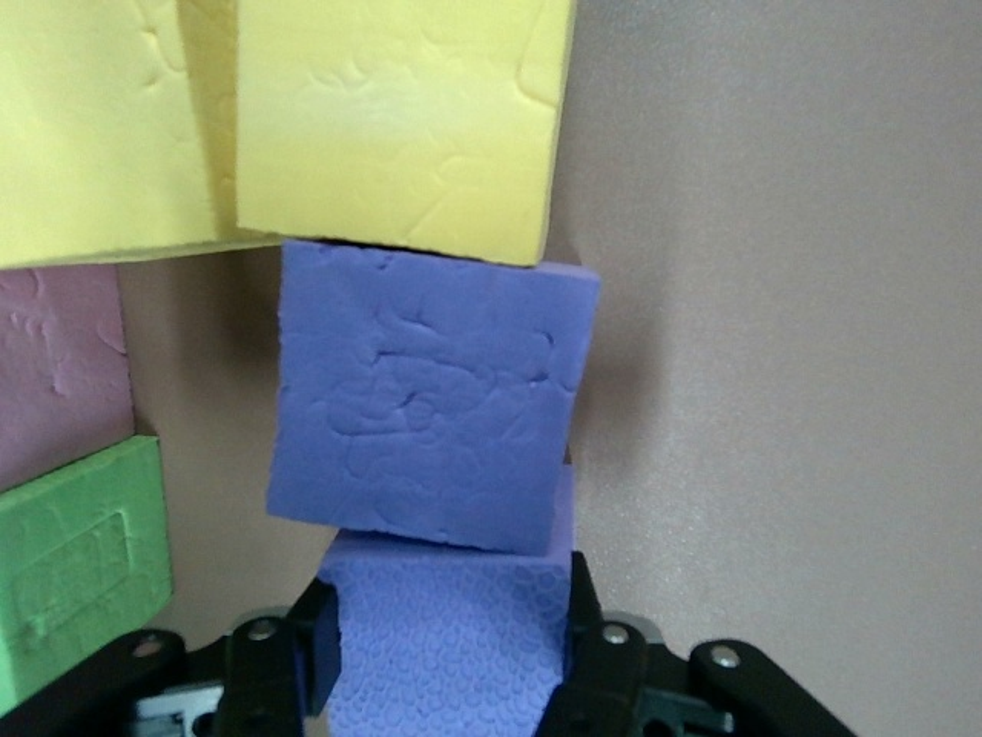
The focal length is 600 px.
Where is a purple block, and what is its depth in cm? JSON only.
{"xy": [445, 653], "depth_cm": 13.5}
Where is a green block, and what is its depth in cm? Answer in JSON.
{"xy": [77, 561], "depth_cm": 16.1}
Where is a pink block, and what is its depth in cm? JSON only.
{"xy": [54, 369], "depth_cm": 16.0}
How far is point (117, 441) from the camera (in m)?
0.18
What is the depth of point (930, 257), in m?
0.16
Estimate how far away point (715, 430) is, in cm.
17.2
